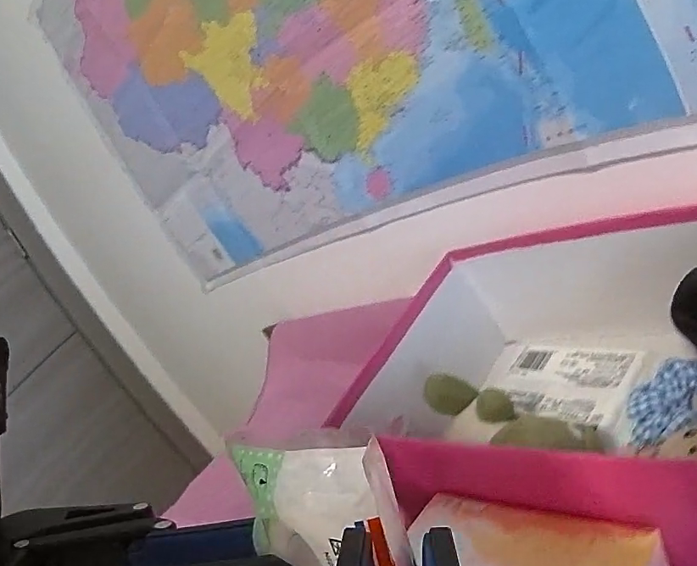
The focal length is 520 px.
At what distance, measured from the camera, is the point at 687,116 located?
0.825 feet

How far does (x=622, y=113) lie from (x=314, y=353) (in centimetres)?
44.9

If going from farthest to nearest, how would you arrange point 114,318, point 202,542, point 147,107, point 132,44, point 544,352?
point 114,318
point 147,107
point 132,44
point 544,352
point 202,542

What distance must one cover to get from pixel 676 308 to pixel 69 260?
153.1cm

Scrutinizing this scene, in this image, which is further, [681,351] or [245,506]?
[245,506]

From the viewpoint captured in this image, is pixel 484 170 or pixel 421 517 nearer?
pixel 421 517

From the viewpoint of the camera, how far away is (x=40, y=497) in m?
1.221

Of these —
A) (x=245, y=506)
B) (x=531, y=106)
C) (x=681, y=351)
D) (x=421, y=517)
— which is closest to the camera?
(x=421, y=517)

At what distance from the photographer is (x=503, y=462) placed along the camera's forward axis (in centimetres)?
19.7

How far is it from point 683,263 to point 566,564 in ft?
0.646

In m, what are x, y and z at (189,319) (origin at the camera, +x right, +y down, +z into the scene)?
(-0.329, 0.064, 1.052)

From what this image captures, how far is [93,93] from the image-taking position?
742 millimetres

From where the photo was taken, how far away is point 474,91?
34.5cm

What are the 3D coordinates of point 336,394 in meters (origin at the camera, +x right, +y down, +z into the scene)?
(-0.014, 0.119, 0.554)

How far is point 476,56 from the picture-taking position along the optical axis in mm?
327

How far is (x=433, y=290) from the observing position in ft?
1.217

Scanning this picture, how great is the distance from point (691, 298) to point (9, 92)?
1390 millimetres

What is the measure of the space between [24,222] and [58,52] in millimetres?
782

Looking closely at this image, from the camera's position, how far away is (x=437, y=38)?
33.8cm

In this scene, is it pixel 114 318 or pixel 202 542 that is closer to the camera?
pixel 202 542

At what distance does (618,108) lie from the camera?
281mm

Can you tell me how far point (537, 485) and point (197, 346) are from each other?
103.1 cm

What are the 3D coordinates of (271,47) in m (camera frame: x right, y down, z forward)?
(-0.073, -0.220, 0.446)
